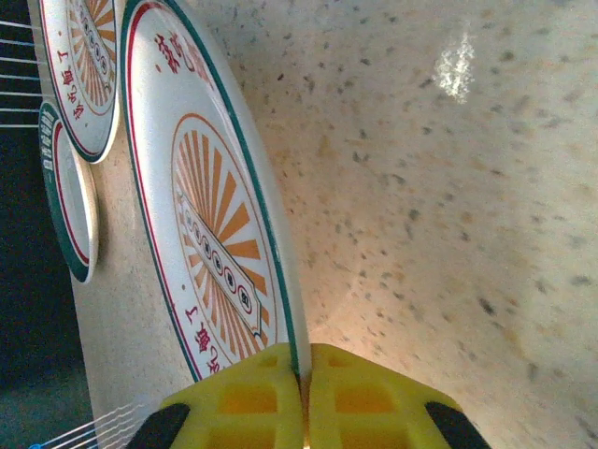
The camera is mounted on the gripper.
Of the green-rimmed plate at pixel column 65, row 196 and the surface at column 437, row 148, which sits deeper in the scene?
the green-rimmed plate at pixel column 65, row 196
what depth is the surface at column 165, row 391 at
about 293 millimeters
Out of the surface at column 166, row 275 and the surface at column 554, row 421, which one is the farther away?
the surface at column 166, row 275
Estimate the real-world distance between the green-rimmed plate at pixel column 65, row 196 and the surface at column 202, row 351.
about 321 millimeters
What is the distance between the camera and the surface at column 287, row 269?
about 73 millimeters
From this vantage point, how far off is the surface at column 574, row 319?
about 74 millimeters
